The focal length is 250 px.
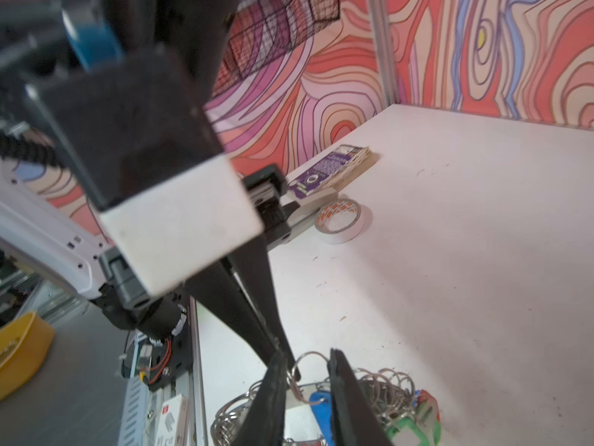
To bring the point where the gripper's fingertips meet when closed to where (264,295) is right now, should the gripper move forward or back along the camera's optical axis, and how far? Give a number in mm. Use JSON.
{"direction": "forward", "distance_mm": 35}

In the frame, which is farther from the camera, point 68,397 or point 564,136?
point 68,397

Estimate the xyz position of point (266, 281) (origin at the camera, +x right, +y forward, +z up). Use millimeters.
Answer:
(-16, 130, -28)

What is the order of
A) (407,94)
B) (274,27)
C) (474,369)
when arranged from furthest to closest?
(407,94) > (274,27) > (474,369)

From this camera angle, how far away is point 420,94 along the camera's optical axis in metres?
0.694

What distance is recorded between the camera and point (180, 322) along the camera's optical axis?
0.444 metres

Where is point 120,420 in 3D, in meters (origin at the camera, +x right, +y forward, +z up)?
(-0.259, 0.375, -0.272)

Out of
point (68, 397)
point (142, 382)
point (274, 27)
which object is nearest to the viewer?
point (142, 382)

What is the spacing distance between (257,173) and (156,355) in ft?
1.382

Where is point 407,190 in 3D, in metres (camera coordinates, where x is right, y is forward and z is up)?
(0.210, 0.467, 0.057)

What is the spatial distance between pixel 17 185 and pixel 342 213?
1.472 feet

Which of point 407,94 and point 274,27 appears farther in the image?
point 407,94

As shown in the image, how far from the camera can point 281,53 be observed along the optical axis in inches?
22.06

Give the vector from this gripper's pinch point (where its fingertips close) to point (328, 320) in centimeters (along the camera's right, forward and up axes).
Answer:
(4.2, 25.4, -7.8)

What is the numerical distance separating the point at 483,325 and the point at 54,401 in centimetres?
69.1

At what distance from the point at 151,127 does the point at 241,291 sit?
0.095 m

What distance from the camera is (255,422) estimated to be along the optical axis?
0.062 metres

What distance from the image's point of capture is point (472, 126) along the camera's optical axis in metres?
0.525

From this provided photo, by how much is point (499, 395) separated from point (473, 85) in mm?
594

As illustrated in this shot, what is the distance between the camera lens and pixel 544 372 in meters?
0.223

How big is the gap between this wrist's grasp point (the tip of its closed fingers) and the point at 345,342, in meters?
0.250

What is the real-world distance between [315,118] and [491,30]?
420 millimetres

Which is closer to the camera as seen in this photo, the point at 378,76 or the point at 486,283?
the point at 486,283

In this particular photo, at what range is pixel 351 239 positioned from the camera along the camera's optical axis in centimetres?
43.7

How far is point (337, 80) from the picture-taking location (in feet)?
2.326

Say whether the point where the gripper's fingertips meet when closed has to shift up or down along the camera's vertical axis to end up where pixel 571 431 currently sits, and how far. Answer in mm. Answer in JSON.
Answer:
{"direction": "down", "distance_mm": 107}

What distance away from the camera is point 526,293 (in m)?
0.272
